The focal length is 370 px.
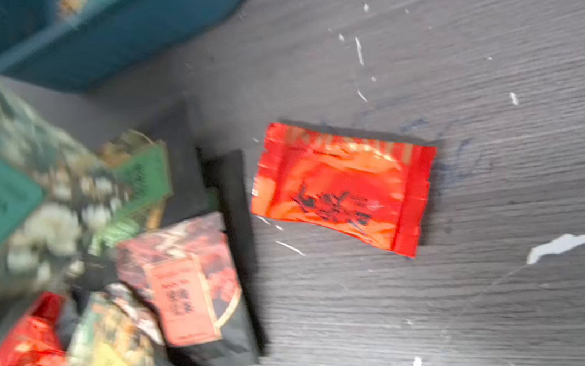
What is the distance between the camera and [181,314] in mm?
231

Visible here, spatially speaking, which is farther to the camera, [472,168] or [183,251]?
[183,251]

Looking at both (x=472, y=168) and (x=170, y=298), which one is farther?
(x=170, y=298)

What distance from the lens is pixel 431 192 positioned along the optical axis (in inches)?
7.17

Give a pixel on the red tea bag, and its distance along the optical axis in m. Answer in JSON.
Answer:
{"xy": [344, 190], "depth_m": 0.198}

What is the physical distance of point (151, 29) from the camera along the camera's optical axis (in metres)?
0.28

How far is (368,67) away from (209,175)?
4.95 inches

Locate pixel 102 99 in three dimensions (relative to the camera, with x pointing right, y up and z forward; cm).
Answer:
(-15.2, 6.2, 34.8)

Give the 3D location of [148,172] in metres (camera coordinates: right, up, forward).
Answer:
(-0.087, 0.005, 0.255)

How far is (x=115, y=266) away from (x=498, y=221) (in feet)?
0.76

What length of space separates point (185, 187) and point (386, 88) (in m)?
0.13

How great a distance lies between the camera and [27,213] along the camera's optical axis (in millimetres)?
189

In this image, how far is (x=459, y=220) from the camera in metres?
0.17

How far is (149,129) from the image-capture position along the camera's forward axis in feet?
0.87

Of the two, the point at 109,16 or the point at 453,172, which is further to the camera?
the point at 109,16

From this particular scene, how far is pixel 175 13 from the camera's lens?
0.26 metres

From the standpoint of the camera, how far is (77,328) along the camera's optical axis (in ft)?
0.89
